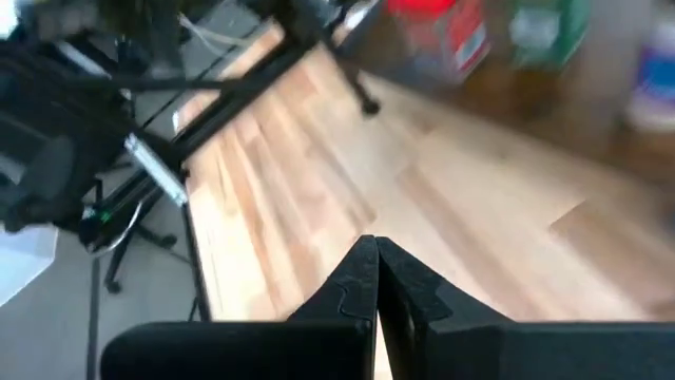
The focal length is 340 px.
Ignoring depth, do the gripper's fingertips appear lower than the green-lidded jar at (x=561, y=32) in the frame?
yes

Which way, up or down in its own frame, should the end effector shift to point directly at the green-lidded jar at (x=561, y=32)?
up

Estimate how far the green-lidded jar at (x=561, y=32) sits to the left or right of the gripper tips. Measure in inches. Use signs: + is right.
+6.4

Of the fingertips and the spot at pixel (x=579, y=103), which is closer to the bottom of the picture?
the fingertips

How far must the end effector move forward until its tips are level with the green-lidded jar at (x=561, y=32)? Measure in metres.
0.202

